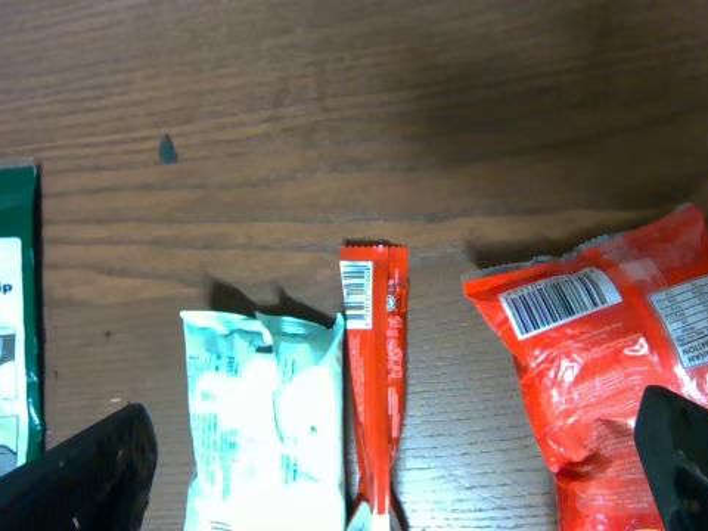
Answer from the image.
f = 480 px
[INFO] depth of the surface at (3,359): 26.5 centimetres
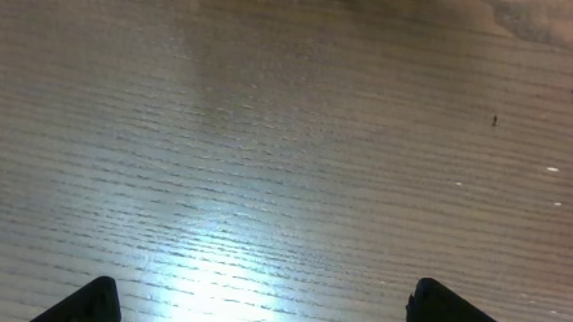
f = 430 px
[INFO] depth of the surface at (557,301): 22.2 centimetres
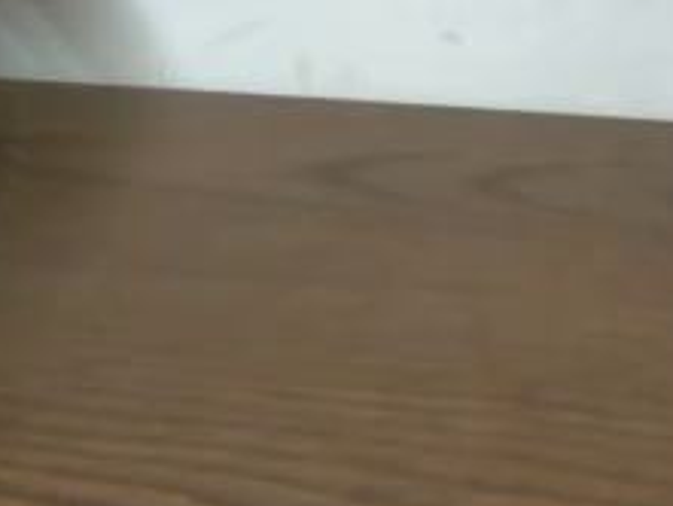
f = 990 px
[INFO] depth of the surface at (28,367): 39.5 centimetres
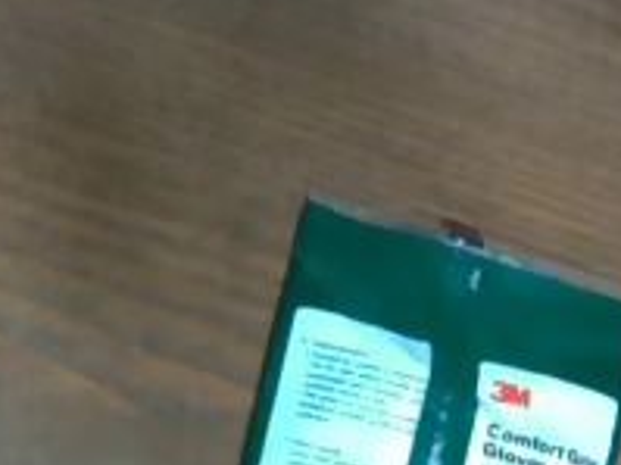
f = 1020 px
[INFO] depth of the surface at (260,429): 35.3 centimetres
